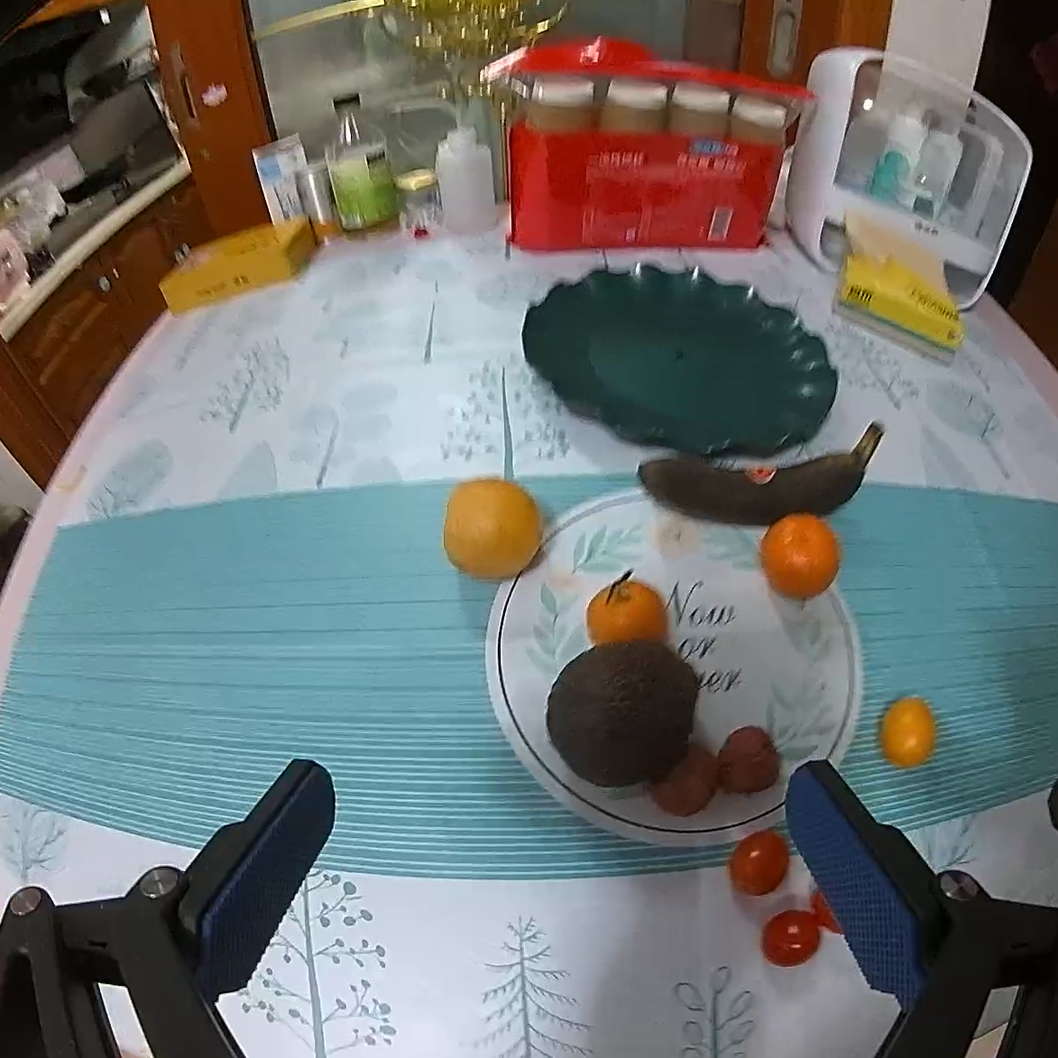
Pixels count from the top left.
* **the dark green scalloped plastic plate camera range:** 38 cm.
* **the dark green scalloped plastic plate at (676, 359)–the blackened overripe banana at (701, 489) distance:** 16 cm.
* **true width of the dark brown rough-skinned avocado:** 6 cm.
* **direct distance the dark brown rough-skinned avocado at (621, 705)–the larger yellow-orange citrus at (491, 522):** 11 cm.
